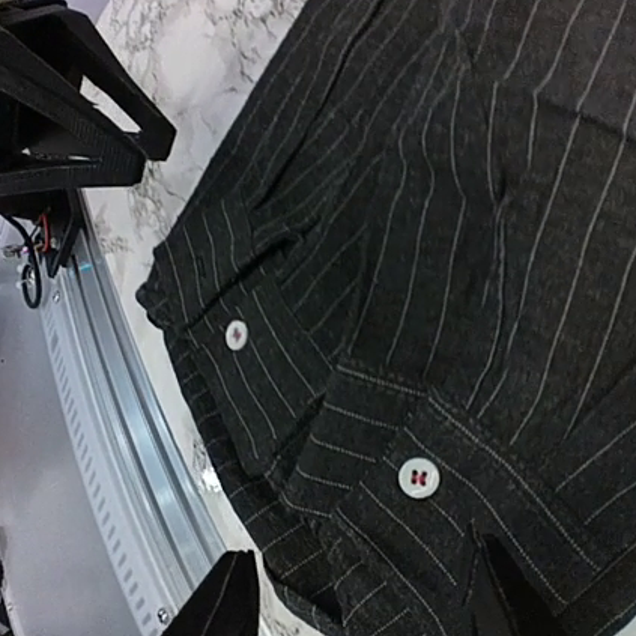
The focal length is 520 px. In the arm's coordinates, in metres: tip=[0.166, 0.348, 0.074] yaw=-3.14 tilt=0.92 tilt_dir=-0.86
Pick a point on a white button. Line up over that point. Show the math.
White button: at (417, 475)
Where the gripper would land: (459, 528)
Gap right in the picture ≈ -0.011 m
Gap up in the picture ≈ 0.015 m
Picture right, in the arm's axes = (cos(yaw), sin(yaw)) = (cos(-3.14), sin(-3.14)) = (-1.000, -0.002)
Picture up, in the arm's axes = (-sin(yaw), cos(yaw)) = (0.002, -1.000)
Move = gap right × picture right + gap up × picture up = -0.011 × (-1.000, -0.002) + 0.015 × (0.002, -1.000) = (0.011, -0.015) m
New position = tip + move = (0.166, 0.348) + (0.011, -0.015) = (0.177, 0.333) m
Length of the move = √(0.011² + (-0.015)²) = 0.019 m
Lined up to begin with (within 0.02 m)? 0.019 < 0.02, so yes
